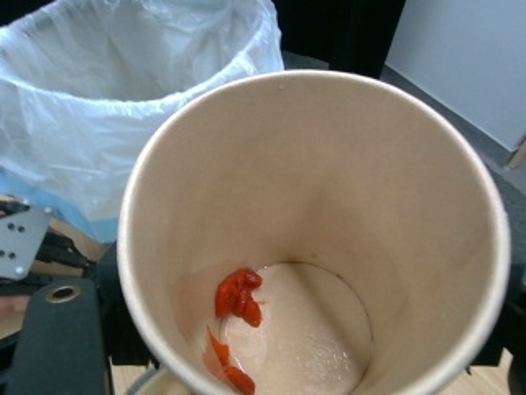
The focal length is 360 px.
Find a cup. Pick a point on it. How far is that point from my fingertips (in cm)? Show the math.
Where the fingertips would meet: pixel (290, 218), depth ~ 11.2 cm
Cup: pixel (309, 239), depth ~ 16.0 cm
Ahead = object depth - fingertip depth = 16.0 - 11.2 = 4.8 cm
Right of the fingertips ~ 1.2 cm
Down from the fingertips ~ 1.2 cm
Distance = sqrt(ahead**2 + right**2 + down**2) = sqrt(4.8**2 + 1.2**2 + 1.2**2) = 5.1 cm
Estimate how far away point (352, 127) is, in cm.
10.0
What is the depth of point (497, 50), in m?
1.285
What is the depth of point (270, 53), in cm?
28.9
